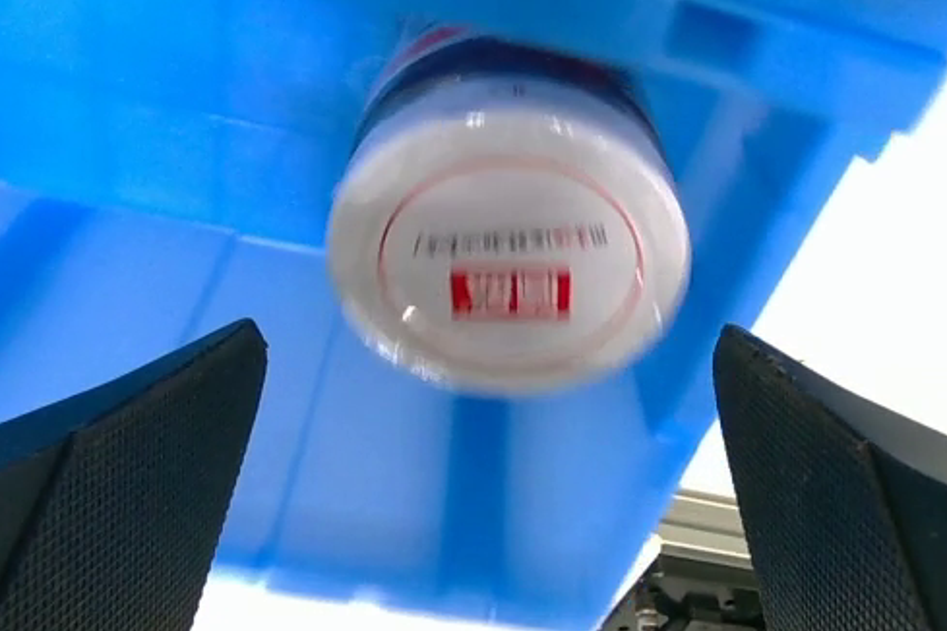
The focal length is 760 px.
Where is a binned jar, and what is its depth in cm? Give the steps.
Location: (510, 256)
Endpoints: (328, 232), (688, 232)
Size in the image = 688 - 328 = 360 px
Real size ~ 5.9 cm
Depth = focal length * real size / size in the image = 760 * 5.9 / 360 = 12.5 cm
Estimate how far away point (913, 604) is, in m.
0.07
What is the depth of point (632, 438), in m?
0.22
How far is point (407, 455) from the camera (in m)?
0.20
